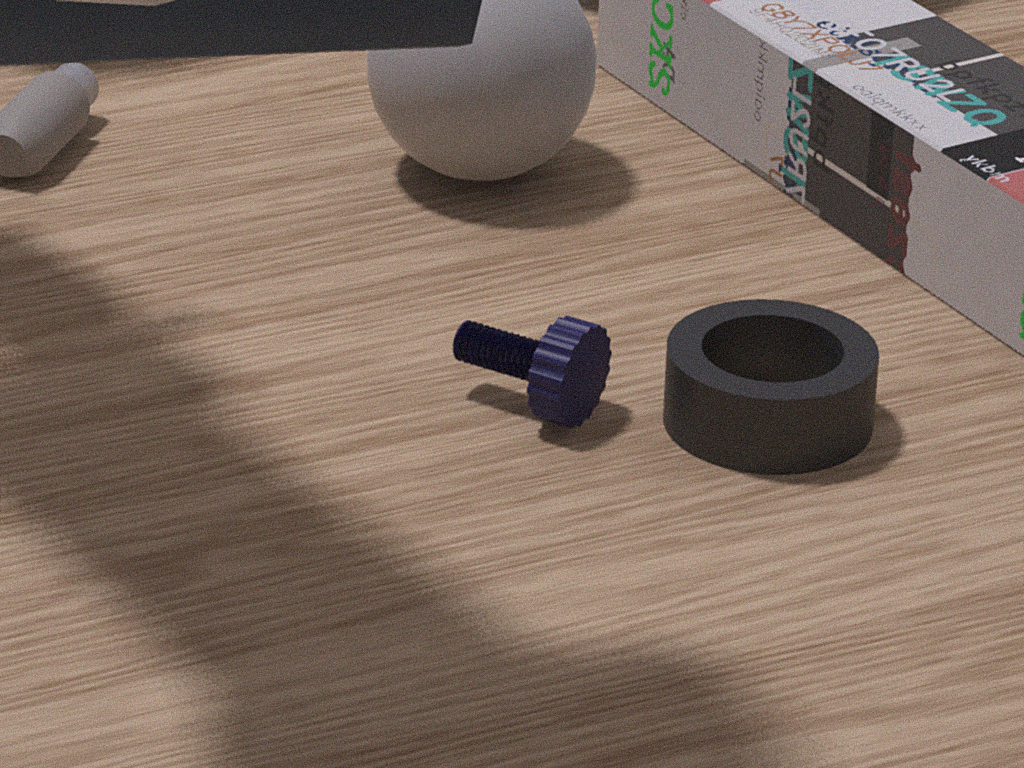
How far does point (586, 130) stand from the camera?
962 millimetres

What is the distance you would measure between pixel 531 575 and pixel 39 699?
10.9 centimetres

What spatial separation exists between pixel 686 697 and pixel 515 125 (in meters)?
0.218

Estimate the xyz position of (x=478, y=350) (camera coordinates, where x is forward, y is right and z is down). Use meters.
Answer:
(0.826, -0.008, -0.008)

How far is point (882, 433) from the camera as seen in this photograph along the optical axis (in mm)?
824

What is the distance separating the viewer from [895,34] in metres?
0.926

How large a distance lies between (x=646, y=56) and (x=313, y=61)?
9.3 cm

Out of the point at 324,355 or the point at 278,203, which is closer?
the point at 324,355

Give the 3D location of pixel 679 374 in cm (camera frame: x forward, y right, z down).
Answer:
(80.9, 3.7, -0.2)

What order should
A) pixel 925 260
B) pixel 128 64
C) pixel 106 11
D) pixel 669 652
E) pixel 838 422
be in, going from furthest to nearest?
pixel 128 64 > pixel 925 260 > pixel 838 422 > pixel 669 652 > pixel 106 11

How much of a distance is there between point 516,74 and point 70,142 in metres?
0.126

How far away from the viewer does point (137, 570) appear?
2.510ft

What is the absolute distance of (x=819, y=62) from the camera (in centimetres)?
91.0

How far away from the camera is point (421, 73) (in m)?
0.901

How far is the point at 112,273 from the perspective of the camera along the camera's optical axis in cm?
88.4

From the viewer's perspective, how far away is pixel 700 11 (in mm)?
946

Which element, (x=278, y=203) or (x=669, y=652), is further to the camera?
(x=278, y=203)

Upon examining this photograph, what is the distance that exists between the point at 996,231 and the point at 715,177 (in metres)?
0.105

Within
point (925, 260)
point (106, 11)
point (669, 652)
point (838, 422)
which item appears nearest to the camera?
point (106, 11)

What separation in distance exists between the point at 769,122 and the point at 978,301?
90 mm

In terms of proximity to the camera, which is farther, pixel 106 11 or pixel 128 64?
pixel 128 64

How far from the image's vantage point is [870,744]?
0.715 meters

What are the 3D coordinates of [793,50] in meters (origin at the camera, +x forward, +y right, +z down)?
(0.916, 0.070, -0.083)
